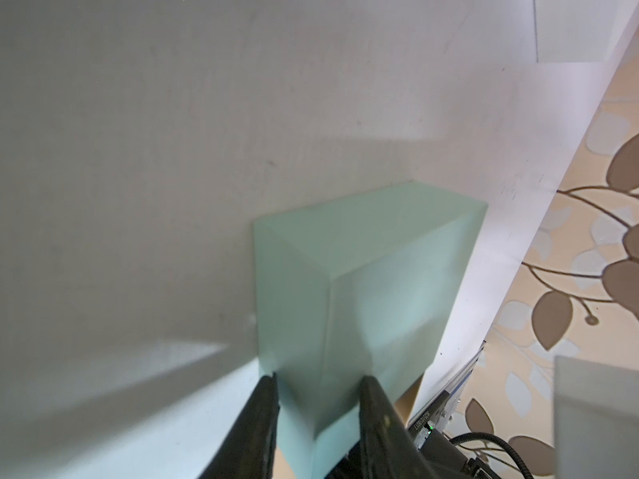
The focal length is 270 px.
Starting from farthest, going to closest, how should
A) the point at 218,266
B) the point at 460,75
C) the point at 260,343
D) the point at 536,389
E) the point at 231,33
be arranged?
the point at 536,389, the point at 460,75, the point at 260,343, the point at 218,266, the point at 231,33

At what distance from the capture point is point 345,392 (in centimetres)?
8.8

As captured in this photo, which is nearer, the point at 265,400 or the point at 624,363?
the point at 265,400

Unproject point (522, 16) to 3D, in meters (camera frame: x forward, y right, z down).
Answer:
(0.143, 0.109, -0.112)

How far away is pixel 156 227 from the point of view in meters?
0.06

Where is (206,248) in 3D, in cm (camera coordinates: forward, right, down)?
(7.4, -3.1, 0.2)

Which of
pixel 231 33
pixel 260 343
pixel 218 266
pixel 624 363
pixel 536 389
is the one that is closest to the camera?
pixel 231 33

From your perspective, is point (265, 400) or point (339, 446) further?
point (339, 446)

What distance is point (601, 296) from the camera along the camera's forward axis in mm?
472

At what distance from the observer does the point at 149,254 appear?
6.5cm

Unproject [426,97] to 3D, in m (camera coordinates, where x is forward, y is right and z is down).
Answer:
(0.111, 0.044, -0.055)

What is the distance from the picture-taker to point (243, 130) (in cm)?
6.6

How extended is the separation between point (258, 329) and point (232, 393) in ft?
0.09

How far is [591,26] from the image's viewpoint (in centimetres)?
14.4

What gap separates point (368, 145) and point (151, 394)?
0.10m

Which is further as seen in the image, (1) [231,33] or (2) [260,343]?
(2) [260,343]

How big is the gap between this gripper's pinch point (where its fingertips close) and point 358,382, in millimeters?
14

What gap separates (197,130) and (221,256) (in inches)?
1.29

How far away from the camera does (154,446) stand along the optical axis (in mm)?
89

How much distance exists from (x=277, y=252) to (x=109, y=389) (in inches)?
2.20

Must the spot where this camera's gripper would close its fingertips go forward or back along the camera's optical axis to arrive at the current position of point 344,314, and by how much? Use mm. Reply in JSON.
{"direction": "back", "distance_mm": 24}

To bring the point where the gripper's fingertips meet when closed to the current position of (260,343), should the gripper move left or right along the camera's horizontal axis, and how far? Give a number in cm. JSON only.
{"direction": "left", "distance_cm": 2.2}

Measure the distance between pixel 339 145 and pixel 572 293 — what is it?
63.1 cm

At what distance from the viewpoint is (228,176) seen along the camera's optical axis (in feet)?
0.23

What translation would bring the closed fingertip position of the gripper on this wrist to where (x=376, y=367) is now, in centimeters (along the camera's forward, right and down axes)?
(0.3, 2.1, -0.6)

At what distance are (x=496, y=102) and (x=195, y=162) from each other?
0.18 m

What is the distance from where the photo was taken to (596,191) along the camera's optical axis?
47.0 centimetres
